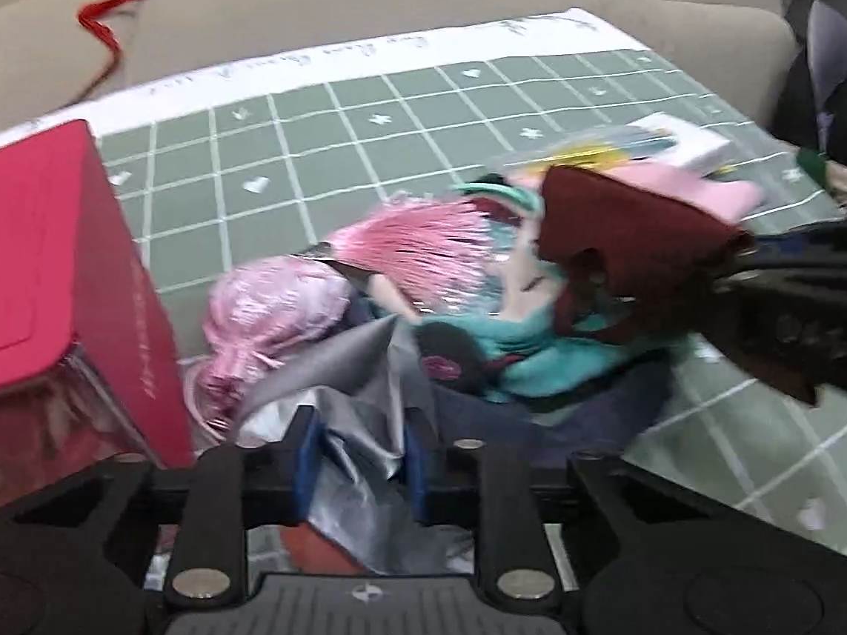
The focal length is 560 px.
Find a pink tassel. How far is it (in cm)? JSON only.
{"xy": [430, 246], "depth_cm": 24.0}
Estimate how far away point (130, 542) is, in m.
0.072
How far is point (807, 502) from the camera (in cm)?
16.7
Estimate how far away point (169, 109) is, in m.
0.406
